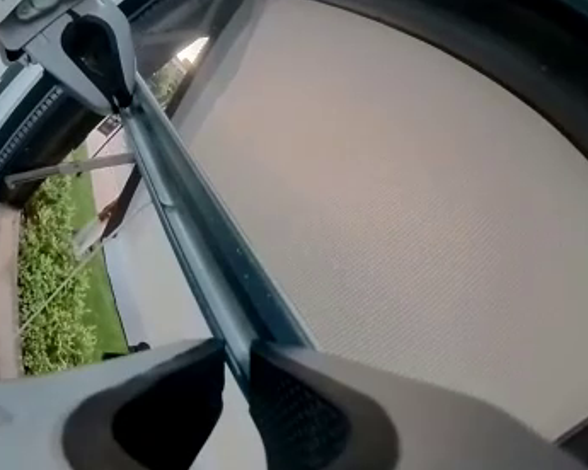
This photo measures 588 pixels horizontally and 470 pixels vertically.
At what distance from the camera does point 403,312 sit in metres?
0.280

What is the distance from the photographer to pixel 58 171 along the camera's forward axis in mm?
405

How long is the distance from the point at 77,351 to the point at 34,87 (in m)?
4.893

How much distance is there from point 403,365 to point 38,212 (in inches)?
270.65

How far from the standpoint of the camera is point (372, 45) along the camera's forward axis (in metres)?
0.305

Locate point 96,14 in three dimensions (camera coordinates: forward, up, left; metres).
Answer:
(0.136, 0.198, 0.166)

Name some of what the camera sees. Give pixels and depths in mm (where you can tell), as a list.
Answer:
- rail [195, 223]: 133 mm
- mesh [425, 172]

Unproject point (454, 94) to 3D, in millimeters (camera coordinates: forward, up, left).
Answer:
(260, 155, -192)

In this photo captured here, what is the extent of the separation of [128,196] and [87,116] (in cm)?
23.9

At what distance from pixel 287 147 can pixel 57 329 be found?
4.927m

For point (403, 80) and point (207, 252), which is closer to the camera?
point (207, 252)

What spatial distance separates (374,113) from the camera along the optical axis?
0.306m

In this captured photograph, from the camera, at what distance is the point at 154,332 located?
496 millimetres

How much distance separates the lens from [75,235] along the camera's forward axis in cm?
437.5

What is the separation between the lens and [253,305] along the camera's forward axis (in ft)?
0.404

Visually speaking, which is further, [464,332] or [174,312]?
[174,312]

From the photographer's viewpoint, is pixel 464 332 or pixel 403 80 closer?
pixel 464 332

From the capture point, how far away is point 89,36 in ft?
0.492
